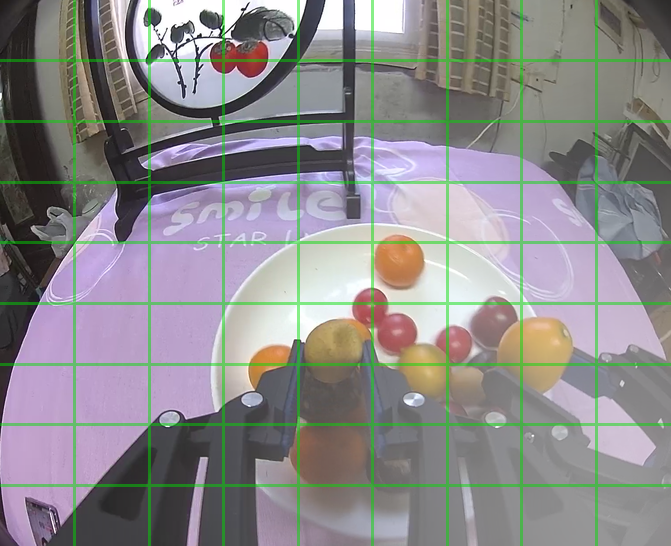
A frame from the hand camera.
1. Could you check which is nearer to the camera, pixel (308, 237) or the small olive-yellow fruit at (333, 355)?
Should be the small olive-yellow fruit at (333, 355).
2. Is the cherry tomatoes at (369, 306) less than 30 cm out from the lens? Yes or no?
Yes.
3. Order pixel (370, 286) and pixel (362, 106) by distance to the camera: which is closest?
Pixel (370, 286) is in front.
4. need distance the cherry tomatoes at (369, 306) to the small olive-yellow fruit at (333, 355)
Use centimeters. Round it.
Roughly 10 cm.
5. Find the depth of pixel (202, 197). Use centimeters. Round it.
About 35 cm from the camera.
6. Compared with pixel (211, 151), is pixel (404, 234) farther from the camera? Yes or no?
No.
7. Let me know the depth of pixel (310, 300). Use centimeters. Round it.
Around 23 cm.
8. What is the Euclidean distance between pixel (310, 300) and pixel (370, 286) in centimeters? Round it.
Best guess: 5 cm.
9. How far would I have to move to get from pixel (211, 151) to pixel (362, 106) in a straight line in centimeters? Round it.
I get 64 cm.
